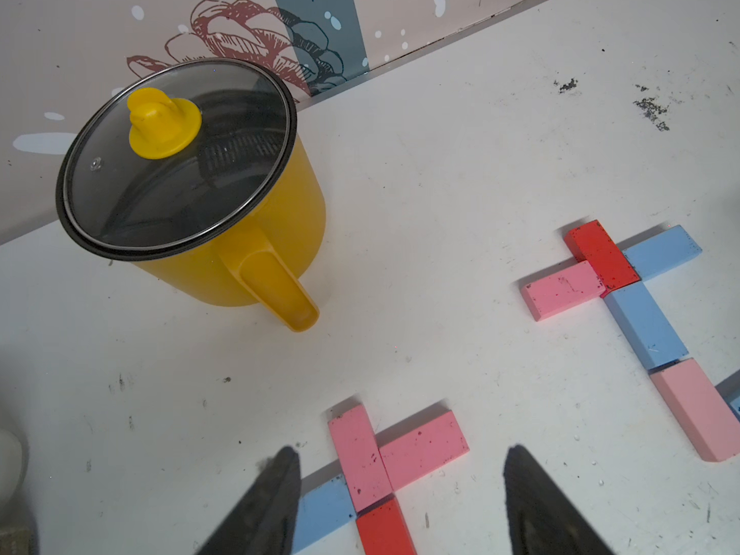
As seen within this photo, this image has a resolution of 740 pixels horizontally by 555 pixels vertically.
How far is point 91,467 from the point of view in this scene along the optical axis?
0.304 meters

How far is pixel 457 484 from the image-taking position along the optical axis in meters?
0.250

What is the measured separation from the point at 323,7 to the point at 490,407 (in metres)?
0.435

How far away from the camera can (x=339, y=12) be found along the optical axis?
40.5 centimetres

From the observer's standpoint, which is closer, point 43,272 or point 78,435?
point 78,435

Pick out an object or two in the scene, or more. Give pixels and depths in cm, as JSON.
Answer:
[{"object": "yellow pot", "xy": [230, 221], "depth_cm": 22.0}]

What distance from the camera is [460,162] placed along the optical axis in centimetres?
35.9

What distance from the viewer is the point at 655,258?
270 mm

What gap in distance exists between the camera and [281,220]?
0.840 feet

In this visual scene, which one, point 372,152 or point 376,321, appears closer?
point 376,321

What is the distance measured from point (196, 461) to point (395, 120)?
36.8cm

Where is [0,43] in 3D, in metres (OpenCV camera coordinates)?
(-0.323, -0.194, 0.325)

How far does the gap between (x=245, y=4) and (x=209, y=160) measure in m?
0.240

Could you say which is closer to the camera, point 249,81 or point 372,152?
point 249,81

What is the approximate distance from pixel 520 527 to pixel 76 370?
39.8 centimetres

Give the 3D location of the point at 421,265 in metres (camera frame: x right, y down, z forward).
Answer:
(0.050, -0.012, 0.321)

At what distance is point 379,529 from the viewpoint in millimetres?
236

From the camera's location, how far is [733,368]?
24.3 centimetres
